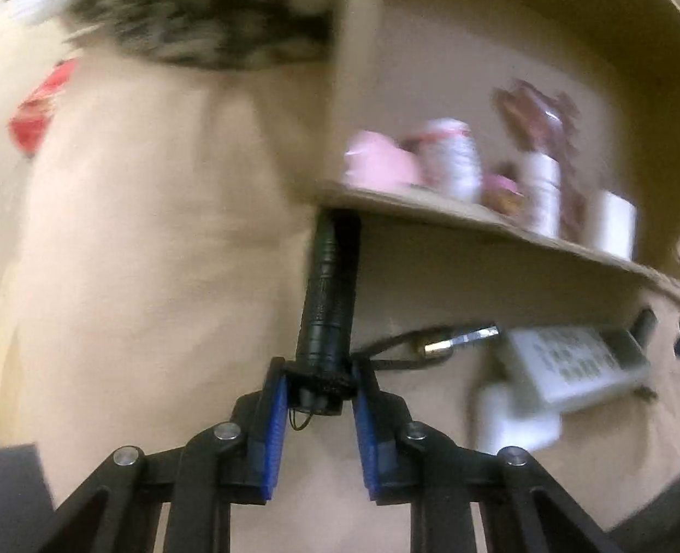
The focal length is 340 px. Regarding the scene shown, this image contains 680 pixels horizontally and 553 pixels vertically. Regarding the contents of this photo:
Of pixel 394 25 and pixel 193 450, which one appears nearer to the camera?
pixel 193 450

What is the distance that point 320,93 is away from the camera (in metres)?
0.171

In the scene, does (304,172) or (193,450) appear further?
(304,172)

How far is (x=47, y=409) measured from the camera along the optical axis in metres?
0.120

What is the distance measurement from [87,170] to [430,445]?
20.9cm

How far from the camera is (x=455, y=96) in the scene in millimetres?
167

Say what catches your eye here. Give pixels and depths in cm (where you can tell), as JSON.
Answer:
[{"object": "red packet", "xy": [42, 109]}, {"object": "metal plug", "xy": [455, 341], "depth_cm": 15.1}, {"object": "black flashlight", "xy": [326, 300], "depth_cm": 12.3}, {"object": "open cardboard box", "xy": [433, 213]}, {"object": "beige blanket", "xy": [149, 235], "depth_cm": 14.5}]

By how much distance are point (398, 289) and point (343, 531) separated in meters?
0.126

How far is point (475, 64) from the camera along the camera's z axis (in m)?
0.165

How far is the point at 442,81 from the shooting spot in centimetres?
16.5

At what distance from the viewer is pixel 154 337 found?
0.138 meters

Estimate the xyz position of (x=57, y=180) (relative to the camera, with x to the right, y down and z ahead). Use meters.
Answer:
(-0.170, -0.059, 0.145)

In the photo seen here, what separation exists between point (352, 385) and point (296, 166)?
0.108 m

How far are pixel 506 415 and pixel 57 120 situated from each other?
326 mm

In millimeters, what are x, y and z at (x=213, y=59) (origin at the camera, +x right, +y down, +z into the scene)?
(-74, -131, 162)

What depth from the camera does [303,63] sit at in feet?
0.567

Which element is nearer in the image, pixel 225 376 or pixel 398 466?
pixel 398 466

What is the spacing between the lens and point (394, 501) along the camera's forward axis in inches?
2.63
